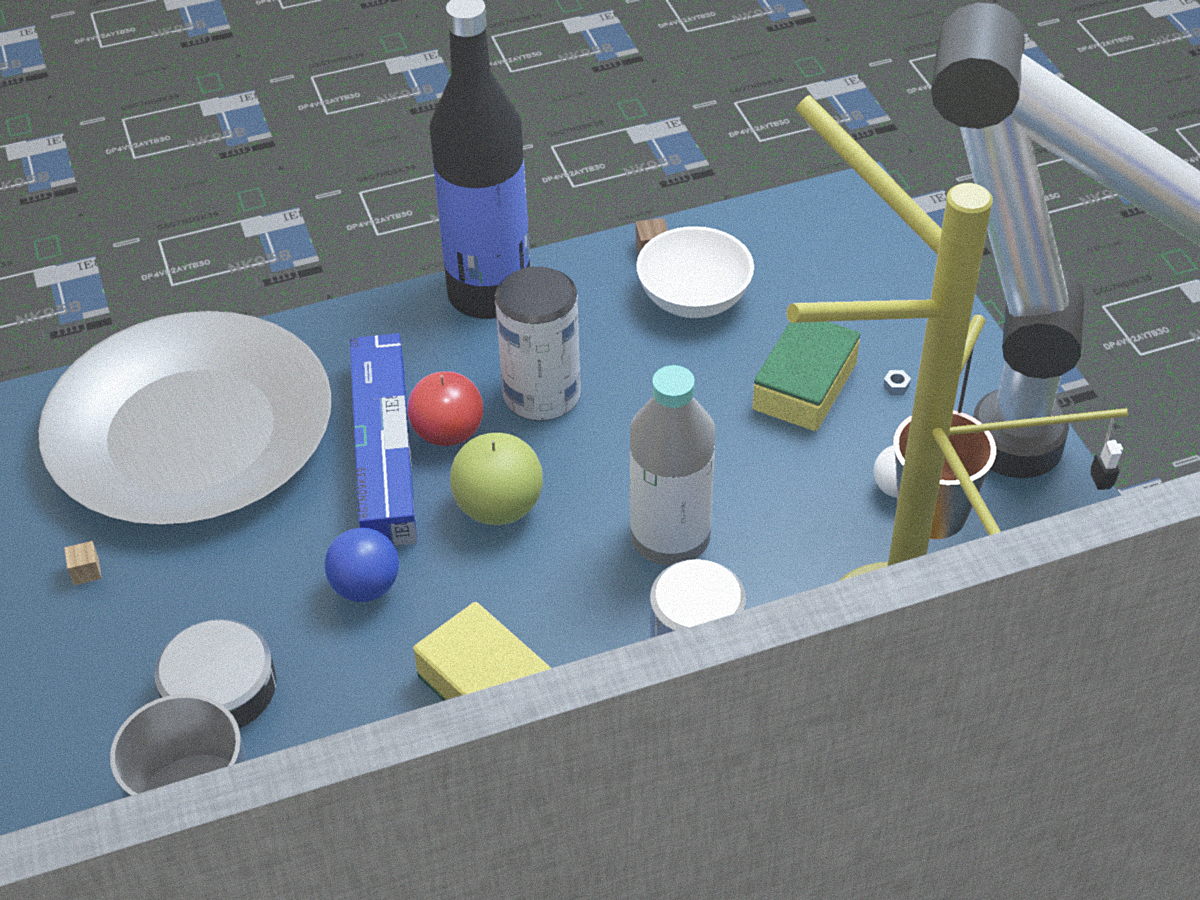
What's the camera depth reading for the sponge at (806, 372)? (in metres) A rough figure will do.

1.5

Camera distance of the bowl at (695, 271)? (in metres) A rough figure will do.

1.7

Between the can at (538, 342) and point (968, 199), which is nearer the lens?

point (968, 199)

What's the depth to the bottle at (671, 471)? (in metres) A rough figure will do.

1.4

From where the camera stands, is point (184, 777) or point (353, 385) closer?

point (184, 777)

